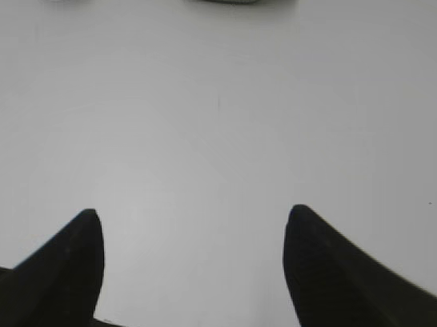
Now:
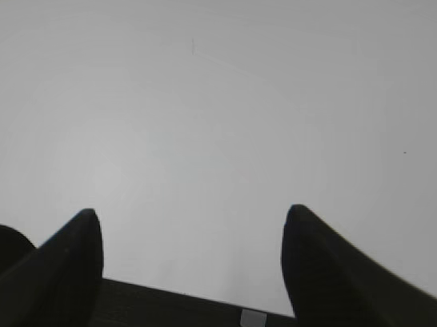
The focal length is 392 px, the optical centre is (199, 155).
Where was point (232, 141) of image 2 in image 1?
[258, 193]
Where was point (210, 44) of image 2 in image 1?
[234, 102]
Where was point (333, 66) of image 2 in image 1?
[353, 120]
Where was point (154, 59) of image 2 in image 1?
[183, 117]
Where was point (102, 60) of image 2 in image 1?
[136, 119]
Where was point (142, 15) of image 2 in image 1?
[171, 78]
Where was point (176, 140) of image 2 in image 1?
[204, 193]
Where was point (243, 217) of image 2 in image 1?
[271, 269]
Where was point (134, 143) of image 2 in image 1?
[165, 196]
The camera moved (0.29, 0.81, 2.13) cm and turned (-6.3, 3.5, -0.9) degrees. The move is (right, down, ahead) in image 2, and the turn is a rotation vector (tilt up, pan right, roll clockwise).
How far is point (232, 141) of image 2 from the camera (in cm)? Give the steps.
In image 1: (258, 193)
Lens distortion: small
With the camera's turn undone = (258, 193) rotated by (6.3, -3.5, 0.9) degrees = (233, 150)
Shift in y = 150 - 141 = 9 px, too small to triangulate
Depth by eye: about 35.0 cm
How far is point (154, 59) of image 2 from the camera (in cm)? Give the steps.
In image 1: (183, 117)
Lens distortion: small
With the camera's turn undone = (183, 117) rotated by (6.3, -3.5, 0.9) degrees = (159, 72)
Shift in y = 72 - 59 = 13 px
Pixels from centre = 72 - 155 = -83 px
Depth = (focal length * move down - pixels from centre * move ahead) / shift = (392 * 0.81 - (-83) * 2.13) / 13 = (317.52 - (-176.79)) / 13 = 494.31 / 13 = 38.0 cm
